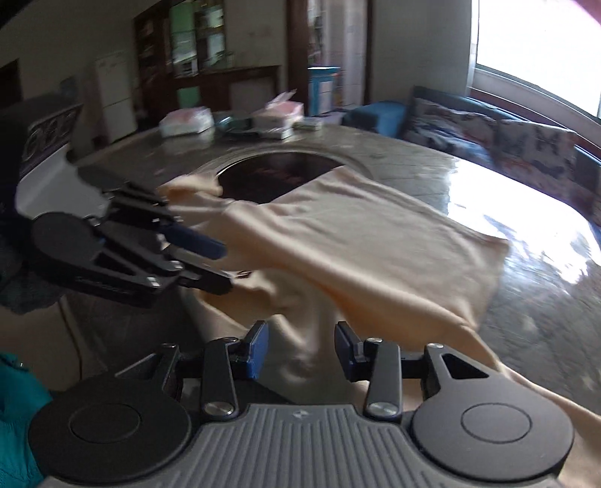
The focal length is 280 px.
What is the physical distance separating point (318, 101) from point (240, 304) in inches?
136.69

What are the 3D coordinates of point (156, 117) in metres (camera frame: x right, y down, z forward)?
(-2.225, -2.242, 3.515)

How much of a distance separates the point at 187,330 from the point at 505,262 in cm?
35.9

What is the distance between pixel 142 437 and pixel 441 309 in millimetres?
215

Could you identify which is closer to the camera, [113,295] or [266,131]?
[113,295]

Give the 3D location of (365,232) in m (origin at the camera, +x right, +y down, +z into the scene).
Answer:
(0.075, -0.034, 0.315)

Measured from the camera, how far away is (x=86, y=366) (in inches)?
7.13

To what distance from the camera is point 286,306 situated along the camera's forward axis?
228 mm

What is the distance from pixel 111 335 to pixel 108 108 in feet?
14.10

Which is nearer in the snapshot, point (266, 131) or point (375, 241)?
point (375, 241)

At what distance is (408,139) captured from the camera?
155.5 centimetres

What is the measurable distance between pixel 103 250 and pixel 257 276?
0.454 ft

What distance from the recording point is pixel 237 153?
523mm

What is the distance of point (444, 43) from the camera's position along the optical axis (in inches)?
53.08

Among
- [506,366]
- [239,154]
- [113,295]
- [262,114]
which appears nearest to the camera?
[113,295]

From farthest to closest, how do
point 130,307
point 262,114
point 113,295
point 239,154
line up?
point 262,114 → point 239,154 → point 130,307 → point 113,295

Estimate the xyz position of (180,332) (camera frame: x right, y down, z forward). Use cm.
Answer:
(-10.2, 6.0, 21.8)

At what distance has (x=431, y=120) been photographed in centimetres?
155.0

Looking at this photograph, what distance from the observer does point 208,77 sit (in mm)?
2100

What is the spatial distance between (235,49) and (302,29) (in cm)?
77.2

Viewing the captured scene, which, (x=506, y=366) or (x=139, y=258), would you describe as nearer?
(x=139, y=258)

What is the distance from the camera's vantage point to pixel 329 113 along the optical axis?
343.9cm

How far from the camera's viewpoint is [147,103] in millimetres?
3458
